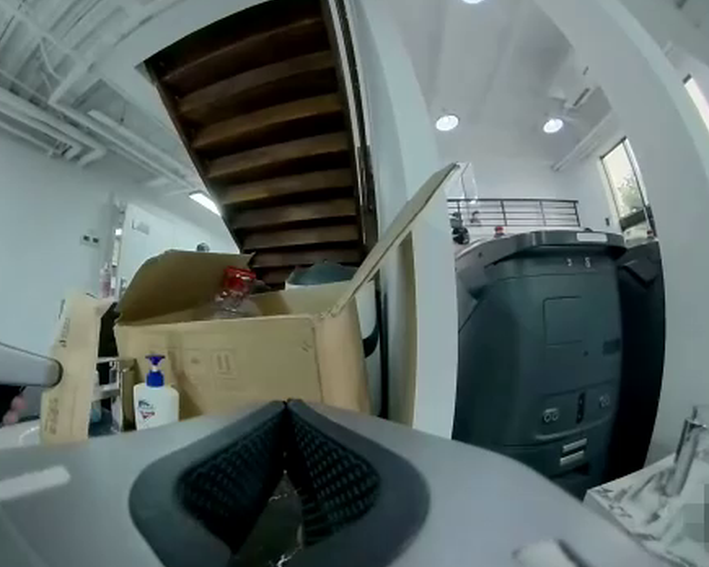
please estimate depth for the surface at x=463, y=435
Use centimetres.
70 centimetres
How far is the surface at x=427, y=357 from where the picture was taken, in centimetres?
55 centimetres
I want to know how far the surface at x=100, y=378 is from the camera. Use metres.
0.35 metres
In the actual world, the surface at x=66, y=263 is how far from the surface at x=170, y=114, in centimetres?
171 centimetres
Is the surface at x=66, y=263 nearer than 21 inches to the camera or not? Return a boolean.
False
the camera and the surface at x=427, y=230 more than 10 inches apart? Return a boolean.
True
